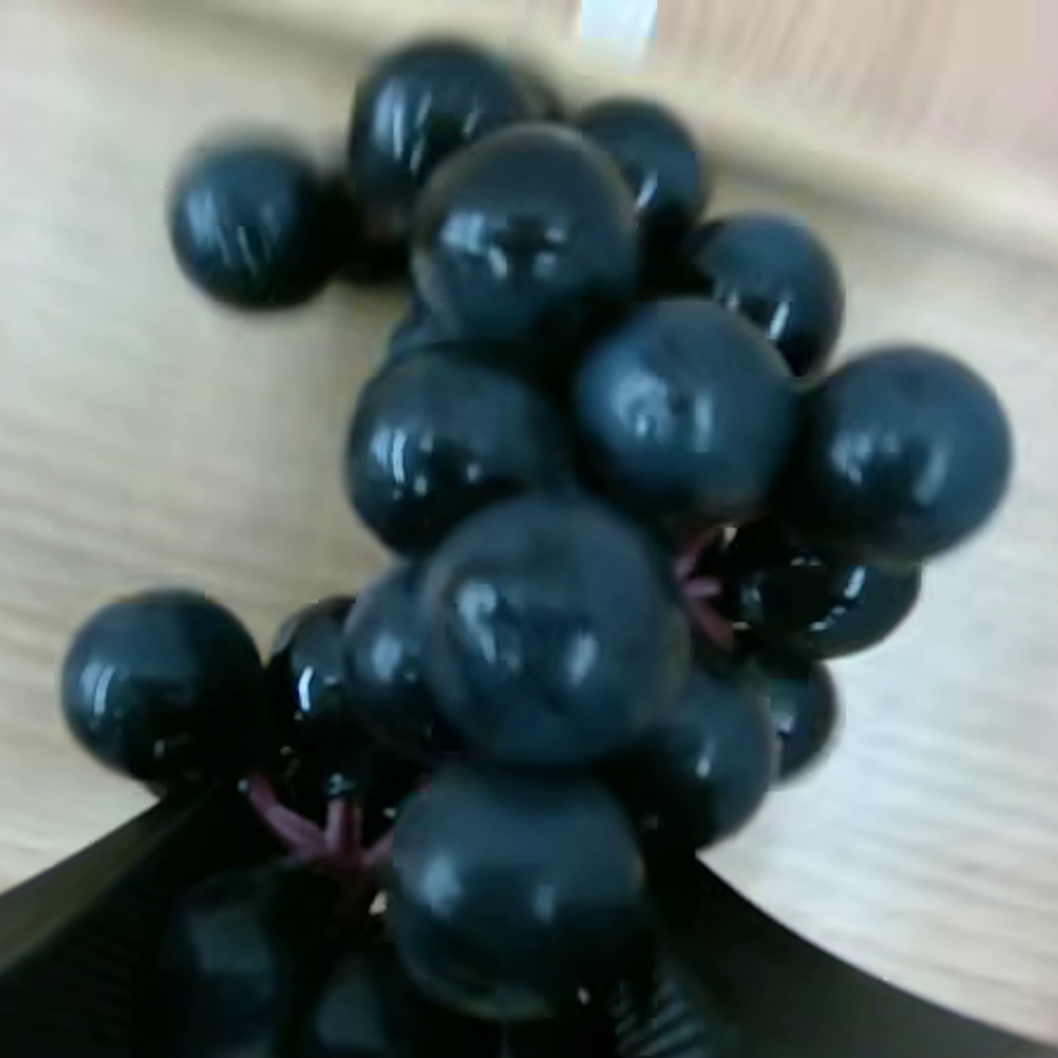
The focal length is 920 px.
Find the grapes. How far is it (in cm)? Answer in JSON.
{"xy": [554, 545], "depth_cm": 8.5}
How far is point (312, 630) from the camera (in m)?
0.120
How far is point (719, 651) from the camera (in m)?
0.106
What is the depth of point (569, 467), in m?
0.096
